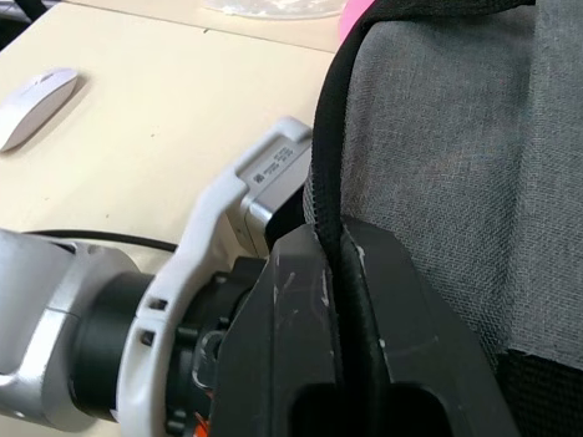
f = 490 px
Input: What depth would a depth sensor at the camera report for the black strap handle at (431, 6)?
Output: 13.4cm
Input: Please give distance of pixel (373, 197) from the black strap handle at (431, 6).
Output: 6.4cm
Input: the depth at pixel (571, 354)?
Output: 7.8cm
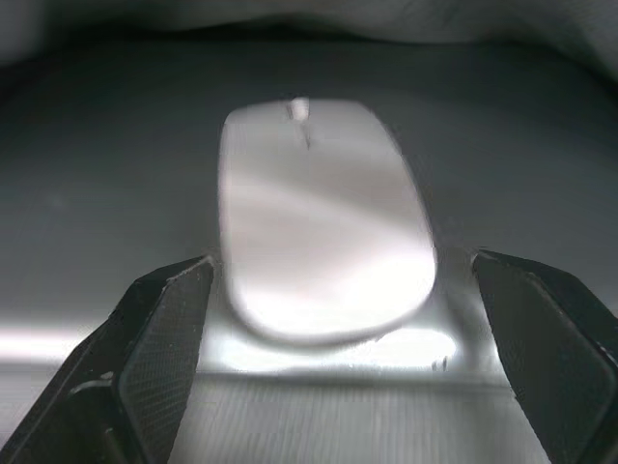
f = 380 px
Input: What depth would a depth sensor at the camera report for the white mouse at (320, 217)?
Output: 10.1cm
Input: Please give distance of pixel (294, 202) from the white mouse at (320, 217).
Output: 0.8cm
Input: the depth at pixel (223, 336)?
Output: 9.9cm
